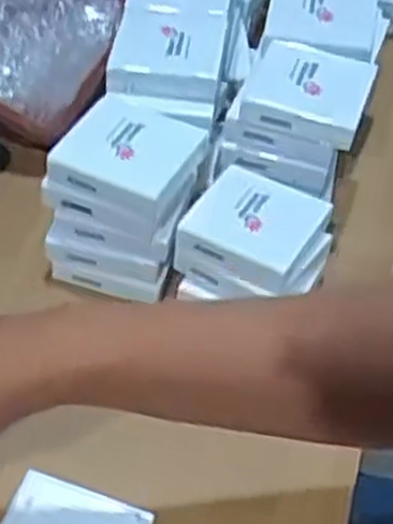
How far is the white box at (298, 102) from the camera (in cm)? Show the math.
Edge pixels: (248, 75), (364, 112)
True span: about 9.3 cm
Span in pixels = sqrt((364 - 248)^2 + (112 - 75)^2) = 122 px
Focal length: about 820 px
Distance from the camera = focal length * true span / span in pixels = 820 * 9.3 / 122 = 62.5 cm
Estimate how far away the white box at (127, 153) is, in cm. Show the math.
Edge pixels: (64, 134), (194, 186)
True span: about 9.9 cm
Span in pixels = sqrt((194 - 64)^2 + (186 - 134)^2) = 140 px
Distance from the camera = focal length * true span / span in pixels = 820 * 9.9 / 140 = 58.0 cm
